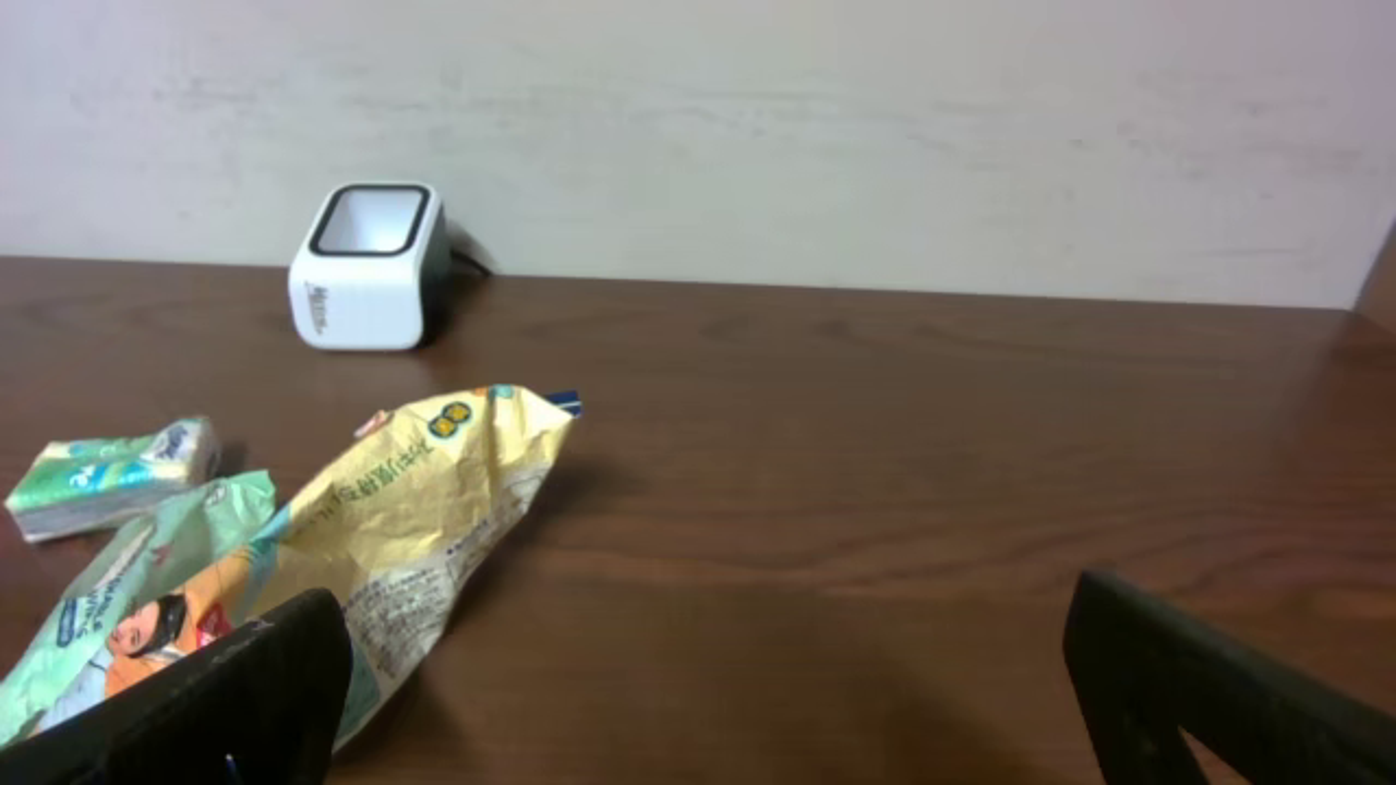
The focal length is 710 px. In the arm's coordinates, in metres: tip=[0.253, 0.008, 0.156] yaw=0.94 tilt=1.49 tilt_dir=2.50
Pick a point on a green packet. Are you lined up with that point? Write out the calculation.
Green packet: at (166, 544)
Spot straight below the gripper: below the image
Error right in the image ≈ -0.203 m
Error up in the image ≈ 0.142 m
Image right, in the arm's axes = (cos(yaw), sin(yaw)) = (cos(0.94), sin(0.94)) = (0.590, 0.808)
Image up, in the arm's axes = (-sin(yaw), cos(yaw)) = (-0.808, 0.590)
Move = error right × image right + error up × image up = -0.203 × (0.590, 0.808) + 0.142 × (-0.808, 0.590) = (-0.235, -0.080) m
Goal = tip + move = (0.253, 0.008) + (-0.235, -0.080) = (0.018, -0.072) m
Distance to move = √((-0.235)² + (-0.080)²) = 0.248 m
Lined up (within 0.02 m)? 0.248 ≥ 0.02, so no
